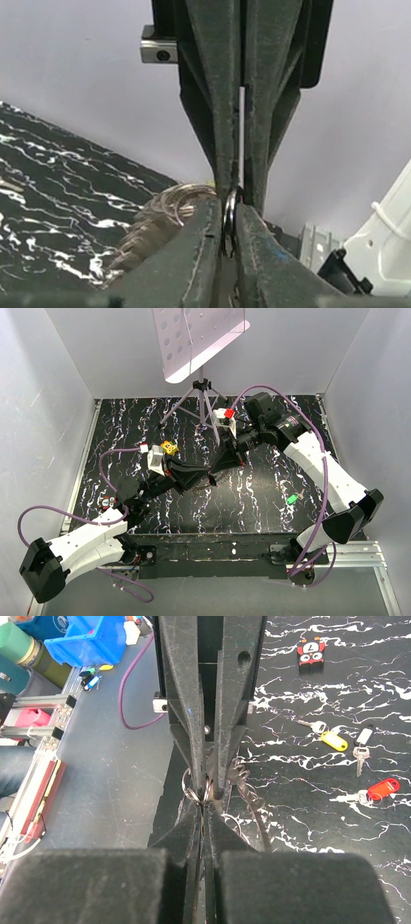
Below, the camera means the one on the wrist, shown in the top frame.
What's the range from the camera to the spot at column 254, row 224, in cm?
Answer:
13.2 cm
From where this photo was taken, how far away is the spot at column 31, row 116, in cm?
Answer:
82.5 cm
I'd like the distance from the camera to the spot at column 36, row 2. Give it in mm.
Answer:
796 mm
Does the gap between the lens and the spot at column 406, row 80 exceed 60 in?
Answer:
no
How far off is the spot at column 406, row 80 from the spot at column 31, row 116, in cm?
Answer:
59.9 cm
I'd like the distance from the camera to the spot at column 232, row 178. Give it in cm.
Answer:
15.3 cm
